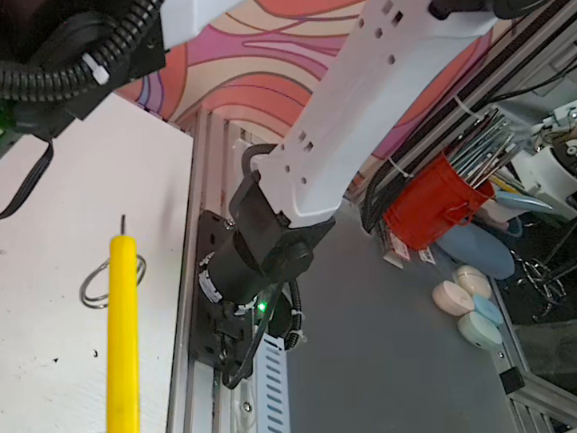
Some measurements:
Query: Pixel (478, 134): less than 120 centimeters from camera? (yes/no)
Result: Yes
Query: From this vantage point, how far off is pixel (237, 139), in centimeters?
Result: 81.6 centimeters
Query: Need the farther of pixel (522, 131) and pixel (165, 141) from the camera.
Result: Pixel (522, 131)
